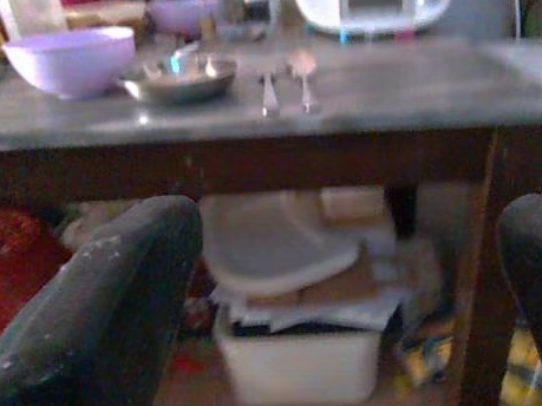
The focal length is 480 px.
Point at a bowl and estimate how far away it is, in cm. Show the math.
Position in the image: (67, 58)
Edges: (16, 70), (133, 57)
Apparent span = sqrt((133 - 16)**2 + (70 - 57)**2) = 118 px
Physical span ~ 13.1 cm
Distance from the camera = focal length * physical span / apparent span = 480 * 13.1 / 118 = 53.3 cm
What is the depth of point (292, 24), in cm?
102.2
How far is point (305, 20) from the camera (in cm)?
100.9
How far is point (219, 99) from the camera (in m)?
0.52
